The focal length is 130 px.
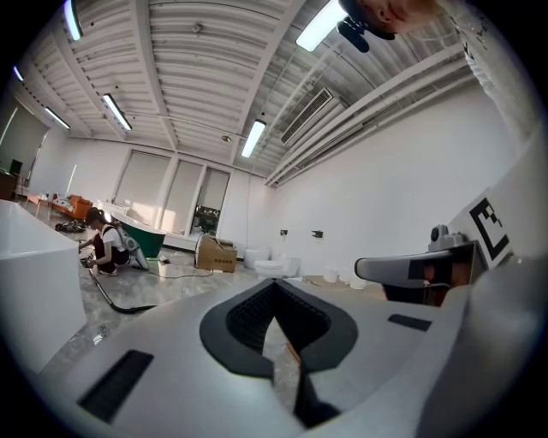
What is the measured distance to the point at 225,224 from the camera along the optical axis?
11.871ft

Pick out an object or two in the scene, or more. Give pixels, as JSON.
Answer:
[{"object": "person", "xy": [107, 248]}]

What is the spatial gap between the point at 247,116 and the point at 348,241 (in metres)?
2.472

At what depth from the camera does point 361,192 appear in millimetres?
1495

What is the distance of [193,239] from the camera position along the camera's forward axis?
3251mm

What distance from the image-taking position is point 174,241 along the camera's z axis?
3027mm

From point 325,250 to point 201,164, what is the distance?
393.5cm

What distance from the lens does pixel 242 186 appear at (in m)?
3.905

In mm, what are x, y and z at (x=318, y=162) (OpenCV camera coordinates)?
(914, -1095, 2379)

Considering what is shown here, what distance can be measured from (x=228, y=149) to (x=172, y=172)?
1790 mm

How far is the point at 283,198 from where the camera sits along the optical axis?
348.4 centimetres

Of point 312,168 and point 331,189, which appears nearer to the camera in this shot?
point 331,189

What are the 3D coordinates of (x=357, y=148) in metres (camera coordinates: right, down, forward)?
(1.310, -1.056, 1.637)

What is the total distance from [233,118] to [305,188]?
80.35 inches

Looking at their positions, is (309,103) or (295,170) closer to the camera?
(309,103)

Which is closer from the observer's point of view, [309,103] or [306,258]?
[309,103]

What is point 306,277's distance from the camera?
0.904 meters

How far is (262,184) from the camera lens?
13.634ft
